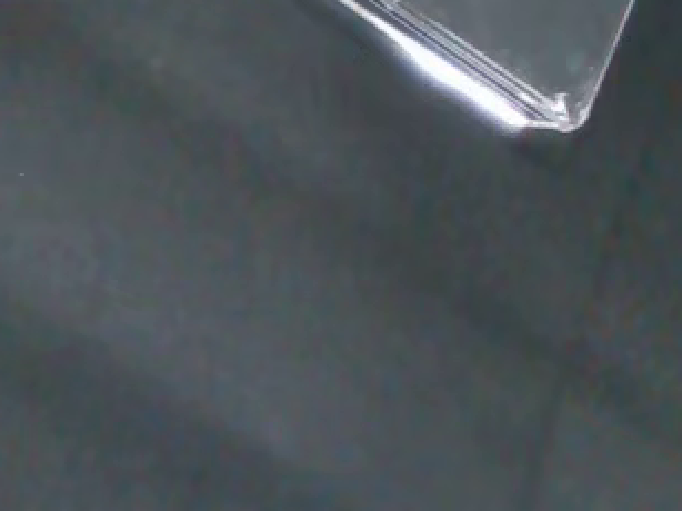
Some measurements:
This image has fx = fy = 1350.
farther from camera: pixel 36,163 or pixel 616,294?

Pixel 616,294.

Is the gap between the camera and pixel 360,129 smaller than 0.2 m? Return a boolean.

False

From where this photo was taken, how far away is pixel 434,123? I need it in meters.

About 0.369 m.

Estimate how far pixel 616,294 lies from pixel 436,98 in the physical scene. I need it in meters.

About 0.073 m.

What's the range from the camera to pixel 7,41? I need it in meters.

About 0.323 m.

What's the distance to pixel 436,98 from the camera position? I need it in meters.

About 0.372 m.

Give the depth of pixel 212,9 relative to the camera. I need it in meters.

About 0.350 m.

